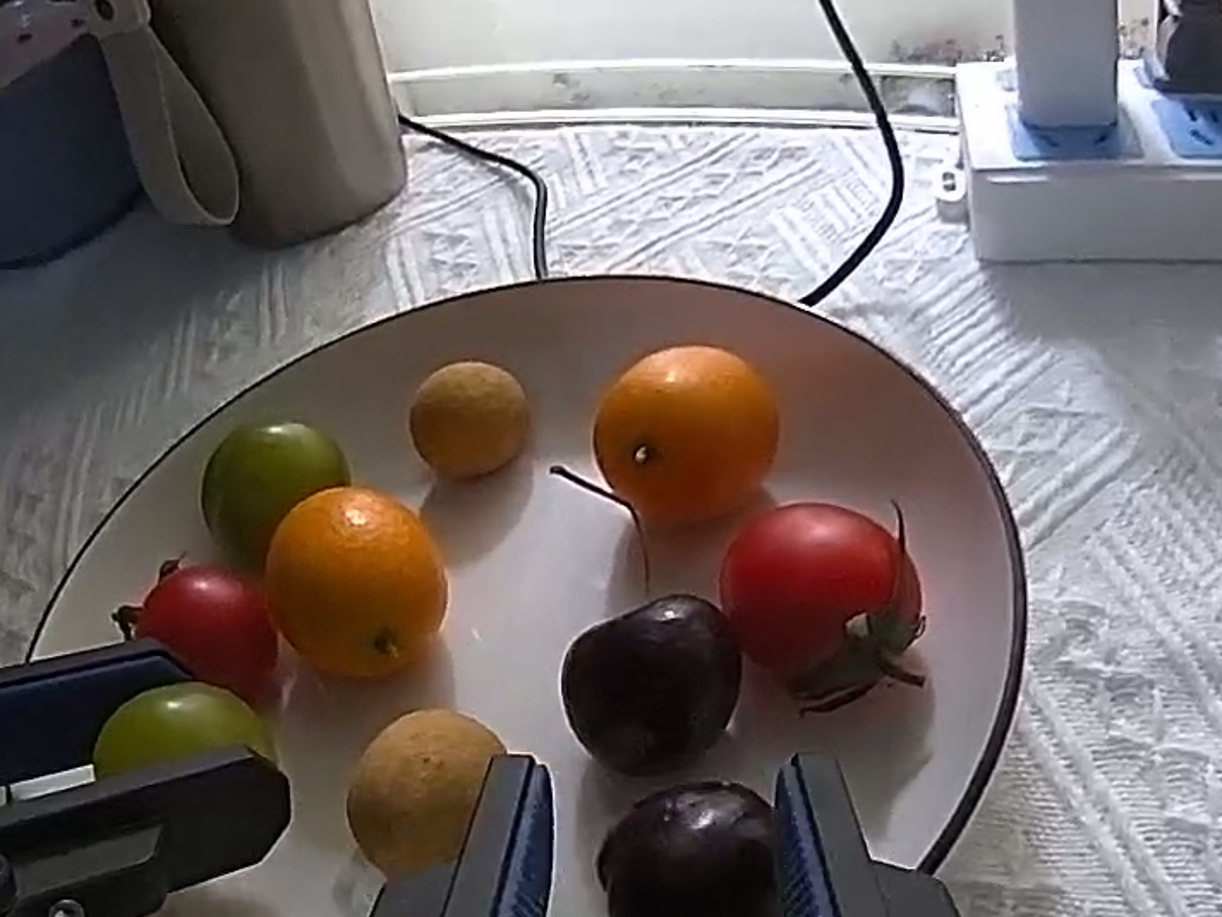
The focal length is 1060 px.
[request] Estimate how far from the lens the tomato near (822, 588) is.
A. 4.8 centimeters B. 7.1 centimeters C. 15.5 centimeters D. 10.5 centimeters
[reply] C. 15.5 centimeters
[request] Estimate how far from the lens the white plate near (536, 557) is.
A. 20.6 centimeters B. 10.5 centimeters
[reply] A. 20.6 centimeters
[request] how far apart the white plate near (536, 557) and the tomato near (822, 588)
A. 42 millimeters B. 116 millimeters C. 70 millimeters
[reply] C. 70 millimeters
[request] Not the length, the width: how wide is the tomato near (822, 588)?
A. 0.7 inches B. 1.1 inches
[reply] B. 1.1 inches
